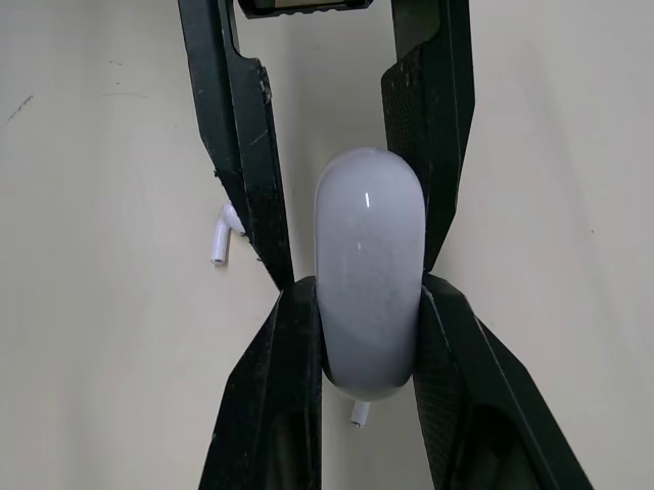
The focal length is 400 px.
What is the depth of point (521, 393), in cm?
6.2
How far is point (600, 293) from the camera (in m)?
0.19
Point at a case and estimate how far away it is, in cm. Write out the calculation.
Position in the image: (370, 271)
Edge pixels: (369, 148), (369, 402)
Size in pixels = 402 - 148 = 254 px
Actual size ≈ 5.0 cm
Depth = focal length × actual size / size in pixels = 400 × 5.0 / 254 = 7.9 cm
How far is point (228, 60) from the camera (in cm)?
7.8
